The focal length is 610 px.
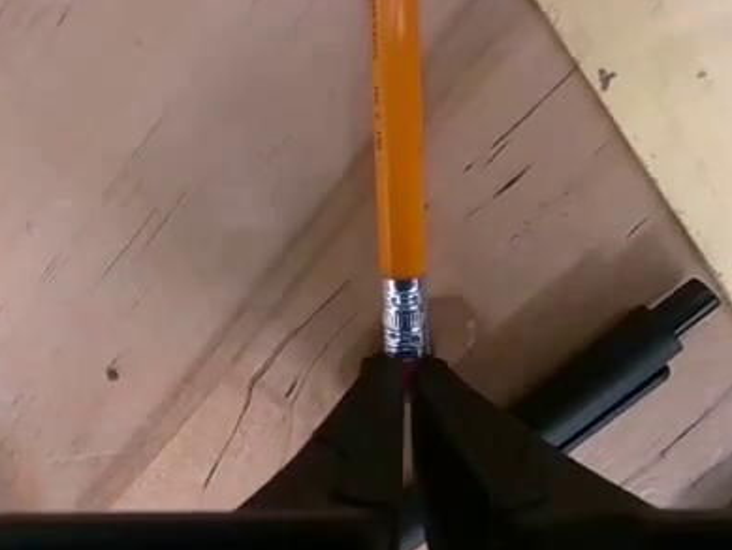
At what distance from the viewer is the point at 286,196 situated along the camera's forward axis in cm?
10.1

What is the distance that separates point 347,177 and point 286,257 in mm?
17

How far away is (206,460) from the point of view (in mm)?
114

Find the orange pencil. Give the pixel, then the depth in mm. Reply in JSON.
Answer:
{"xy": [396, 106], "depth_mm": 93}

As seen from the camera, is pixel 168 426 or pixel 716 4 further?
pixel 168 426

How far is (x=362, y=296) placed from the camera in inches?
4.15

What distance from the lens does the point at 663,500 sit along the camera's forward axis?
116 mm

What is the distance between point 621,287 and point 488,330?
0.024 m

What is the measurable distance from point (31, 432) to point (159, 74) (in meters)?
0.070

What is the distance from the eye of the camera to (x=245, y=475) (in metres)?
0.115

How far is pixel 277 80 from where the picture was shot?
0.315ft

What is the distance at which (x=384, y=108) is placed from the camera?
0.306 feet

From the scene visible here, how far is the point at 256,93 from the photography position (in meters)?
0.096

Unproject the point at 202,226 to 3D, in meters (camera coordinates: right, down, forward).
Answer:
(-0.028, -0.008, 0.102)

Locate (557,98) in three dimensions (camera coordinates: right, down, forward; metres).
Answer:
(0.030, -0.028, 0.097)

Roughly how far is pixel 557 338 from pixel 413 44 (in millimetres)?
55
